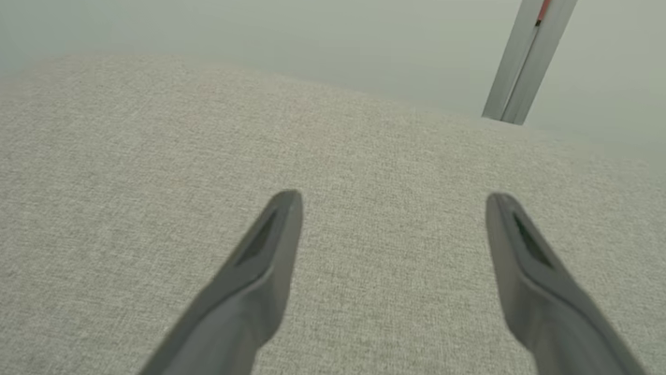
What's the depth to the spot at (329, 278) (mm)? Reply in plain English.
Roughly 235 millimeters from the viewpoint.

Could you estimate how much farther the spot at (601, 110) is from the camera than the spot at (327, 116) (mm)? Reply in plain English.
The spot at (601, 110) sits 320 millimeters further back.

Please tell me the depth of the spot at (110, 167) as seen from the camera. [mm] Reply in plain English.
Looks like 288 millimeters.

please estimate depth for the spot at (93, 208)
[mm] Reply in plain English.
Roughly 259 millimeters from the viewpoint.

How far into the scene is the spot at (315, 306), counting from the camera (mm)? Reply in plain English.
Close to 221 millimeters.

The spot at (603, 111) — depth (mm)? Reply in plain English.
Approximately 705 millimeters.

Using depth, how far is the spot at (327, 116) from the spot at (329, 278) (mm)? Reply in plain English.
About 183 millimeters, straight-line.

